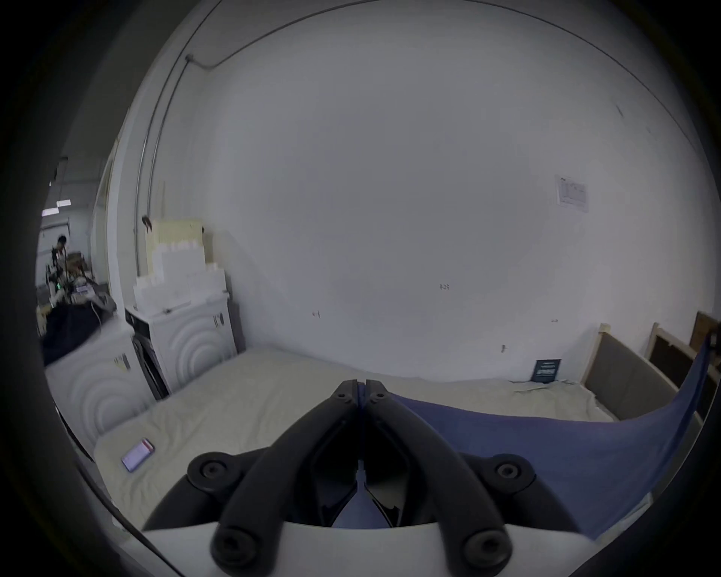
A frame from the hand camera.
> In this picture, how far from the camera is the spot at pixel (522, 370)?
0.844 m
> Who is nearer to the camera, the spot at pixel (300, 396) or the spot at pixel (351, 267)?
The spot at pixel (300, 396)
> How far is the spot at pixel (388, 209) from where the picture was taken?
0.909 m
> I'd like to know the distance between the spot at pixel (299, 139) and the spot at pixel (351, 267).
0.778 m
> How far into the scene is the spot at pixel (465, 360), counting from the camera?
0.933 m
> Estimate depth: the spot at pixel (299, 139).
0.955 m
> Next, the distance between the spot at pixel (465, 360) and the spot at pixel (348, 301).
0.659 m
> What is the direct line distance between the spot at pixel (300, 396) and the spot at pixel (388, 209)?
0.910 m
